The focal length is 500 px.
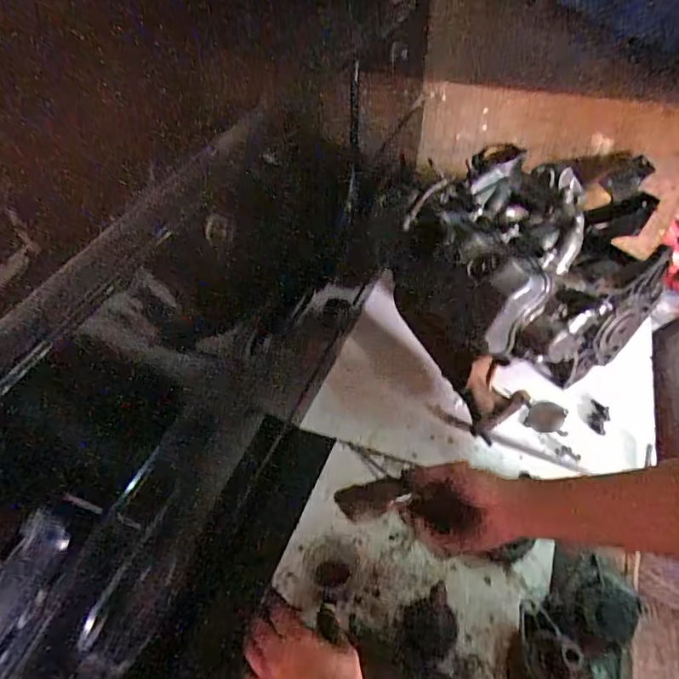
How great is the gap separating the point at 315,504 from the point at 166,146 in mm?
573

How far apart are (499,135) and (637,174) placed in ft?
0.881

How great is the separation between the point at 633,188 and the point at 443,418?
539mm

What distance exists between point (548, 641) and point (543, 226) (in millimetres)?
529

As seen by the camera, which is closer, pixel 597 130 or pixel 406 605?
pixel 406 605

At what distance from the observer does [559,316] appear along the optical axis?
641 mm

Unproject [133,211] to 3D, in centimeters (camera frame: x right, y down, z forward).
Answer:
(-31.8, -19.7, 77.5)

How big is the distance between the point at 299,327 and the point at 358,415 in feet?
0.670

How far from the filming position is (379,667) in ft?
2.019

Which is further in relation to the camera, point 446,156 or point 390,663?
point 446,156

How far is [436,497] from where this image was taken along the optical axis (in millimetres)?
554

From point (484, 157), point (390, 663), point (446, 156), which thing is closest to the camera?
point (390, 663)

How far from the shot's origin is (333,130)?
0.752 meters

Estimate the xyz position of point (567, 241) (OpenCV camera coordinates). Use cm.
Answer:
(31.1, -13.4, 68.5)

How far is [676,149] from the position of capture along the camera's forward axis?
0.903 meters

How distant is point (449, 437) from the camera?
84.9 centimetres

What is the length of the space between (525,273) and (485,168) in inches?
9.29

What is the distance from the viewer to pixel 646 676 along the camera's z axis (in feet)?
3.701

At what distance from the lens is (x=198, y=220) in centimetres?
81.6

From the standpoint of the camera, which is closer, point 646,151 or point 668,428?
point 646,151

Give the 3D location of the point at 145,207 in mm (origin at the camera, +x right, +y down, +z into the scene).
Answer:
(-300, -204, 776)

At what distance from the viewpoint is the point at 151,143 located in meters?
0.713

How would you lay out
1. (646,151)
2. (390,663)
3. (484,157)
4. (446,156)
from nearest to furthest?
(390,663) → (484,157) → (646,151) → (446,156)
